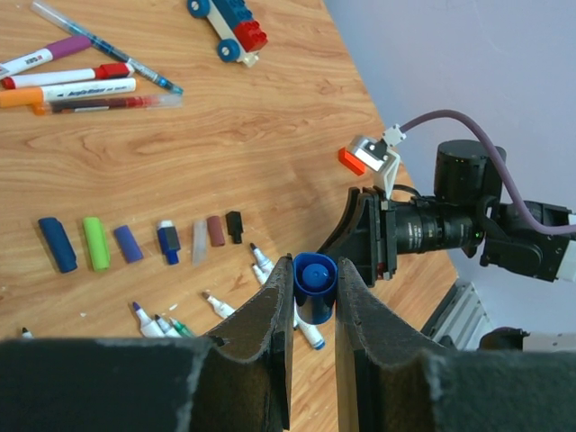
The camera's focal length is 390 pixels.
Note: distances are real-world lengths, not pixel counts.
Between pixel (108, 21) and pixel (15, 318), how far is it? No need to be exact. Tell me briefly. -> Just about 12 in.
depth of pixel (321, 180)
No need to be exact. Answer in a sentence. -> The camera is 22 in from pixel (321, 180).
Who is nearer to the camera, pixel (383, 334) or pixel (15, 318)? Answer in a sentence. -> Pixel (383, 334) is closest.
In this picture, how far from the camera is pixel (298, 141)? No need to be exact. Tell me briefly. -> Depth: 22 in.
